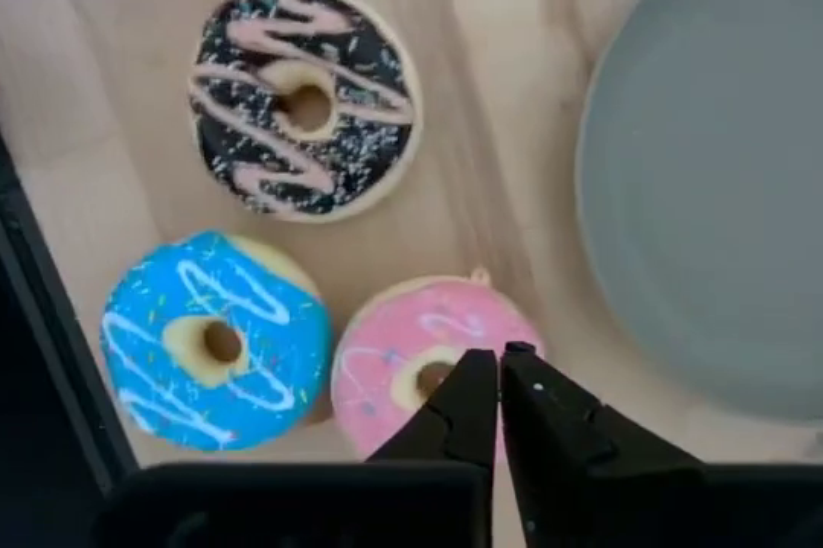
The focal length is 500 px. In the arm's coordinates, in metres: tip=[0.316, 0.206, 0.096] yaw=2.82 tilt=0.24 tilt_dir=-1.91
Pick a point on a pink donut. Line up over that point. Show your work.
Pink donut: at (438, 317)
Going straight down, the gripper lands at: (476, 303)
Offset right in the image ~ -0.015 m
Offset up in the image ~ -0.006 m
Image right, in the arm's axes = (cos(yaw), sin(yaw)) = (cos(2.82), sin(2.82)) = (-0.949, 0.316)
Image up, in the arm's axes = (-sin(yaw), cos(yaw)) = (-0.316, -0.949)
Move = offset right * image right + offset up * image up = -0.015 * (-0.949, 0.316) + (-0.006) * (-0.316, -0.949) = (0.016, 0.001) m
New position = tip + move = (0.316, 0.206) + (0.016, 0.001) = (0.332, 0.207) m
Distance to move = sqrt(0.016**2 + 0.001**2) = 0.016 m
Lined up before the move (within 0.02 m)? 0.016 < 0.02, so yes
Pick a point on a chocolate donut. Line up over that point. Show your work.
Chocolate donut: at (305, 175)
Going straight down, the gripper lands at: (476, 303)
Offset right in the image ~ -0.060 m
Offset up in the image ~ 0.045 m
Image right, in the arm's axes = (cos(yaw), sin(yaw)) = (cos(2.82), sin(2.82)) = (-0.949, 0.316)
Image up, in the arm's axes = (-sin(yaw), cos(yaw)) = (-0.316, -0.949)
Move = offset right * image right + offset up * image up = -0.060 * (-0.949, 0.316) + 0.045 * (-0.316, -0.949) = (0.043, -0.062) m
New position = tip + move = (0.316, 0.206) + (0.043, -0.062) = (0.359, 0.144) m
Distance to move = sqrt(0.043**2 + (-0.062)**2) = 0.075 m
Lined up before the move (within 0.02 m)? 0.075 >= 0.02, so no
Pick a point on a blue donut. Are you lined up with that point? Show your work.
Blue donut: at (200, 280)
Going straight down, the gripper lands at: (476, 303)
Offset right in the image ~ -0.099 m
Offset up in the image ~ 0.008 m
Image right, in the arm's axes = (cos(yaw), sin(yaw)) = (cos(2.82), sin(2.82)) = (-0.949, 0.316)
Image up, in the arm's axes = (-sin(yaw), cos(yaw)) = (-0.316, -0.949)
Move = offset right * image right + offset up * image up = -0.099 * (-0.949, 0.316) + 0.008 * (-0.316, -0.949) = (0.091, -0.039) m
New position = tip + move = (0.316, 0.206) + (0.091, -0.039) = (0.407, 0.167) m
Distance to move = sqrt(0.091**2 + (-0.039)**2) = 0.099 m
Lined up (within 0.02 m)? 0.099 >= 0.02, so no
